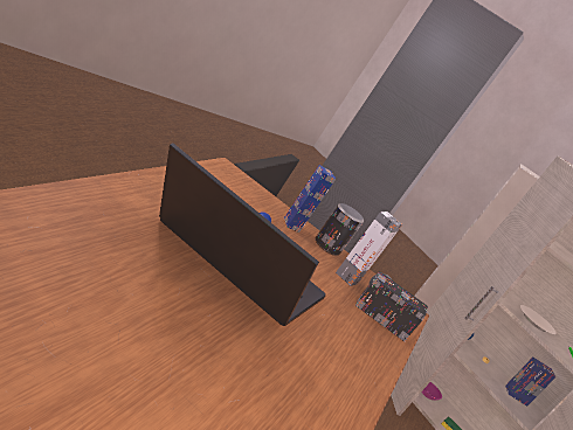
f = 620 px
### Which lies at the greater depth: the laptop at x=237, y=240 or the box at x=392, y=306?
It's the box.

### Say which is more distant from the camera: pixel x=271, y=268 or pixel x=333, y=179.
Pixel x=333, y=179 is deeper.

### I'm trying to tell which is farther from the camera, pixel x=254, y=289 or pixel x=353, y=228.
Pixel x=353, y=228 is the farther one.

### Find the distance between pixel x=416, y=349 and the camera. No need to be exact.
The depth is 8 feet.

### How far is pixel x=333, y=179 away from the box at x=392, y=306? No need to be exact.
Roughly 1 foot in a straight line.

### How far into the scene is pixel x=343, y=205, counting from the camera? No need to be exact.
5 feet from the camera.

### How far is pixel x=283, y=288 from where the picture was taken? No need to be exact.
Somewhere near 3 feet.

